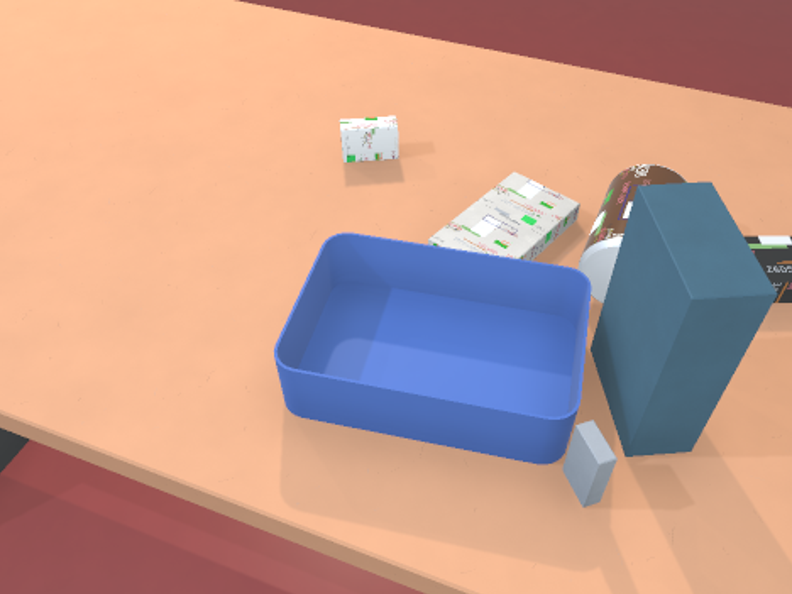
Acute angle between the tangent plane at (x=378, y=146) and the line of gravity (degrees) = 0°
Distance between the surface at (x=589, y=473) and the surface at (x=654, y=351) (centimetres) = 8.5 cm
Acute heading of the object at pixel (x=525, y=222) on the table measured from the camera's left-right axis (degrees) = 48°
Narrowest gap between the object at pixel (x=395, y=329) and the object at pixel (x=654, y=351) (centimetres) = 1.0 cm
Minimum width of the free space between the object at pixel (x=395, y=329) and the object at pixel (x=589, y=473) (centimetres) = 0.8 cm
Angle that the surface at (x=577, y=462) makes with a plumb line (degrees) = 0°
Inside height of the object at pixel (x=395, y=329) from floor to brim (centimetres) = 5.3 cm
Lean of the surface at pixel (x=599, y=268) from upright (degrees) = 0°
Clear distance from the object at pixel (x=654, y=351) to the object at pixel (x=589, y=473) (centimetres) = 3.3 cm
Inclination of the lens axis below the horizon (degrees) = 46°
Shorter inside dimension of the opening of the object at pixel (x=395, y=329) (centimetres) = 13.8 cm
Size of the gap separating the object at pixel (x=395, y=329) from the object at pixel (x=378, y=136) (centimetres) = 16.9 cm
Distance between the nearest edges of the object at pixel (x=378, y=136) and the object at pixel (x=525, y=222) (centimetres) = 11.4 cm
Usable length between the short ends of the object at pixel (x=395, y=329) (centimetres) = 20.4 cm
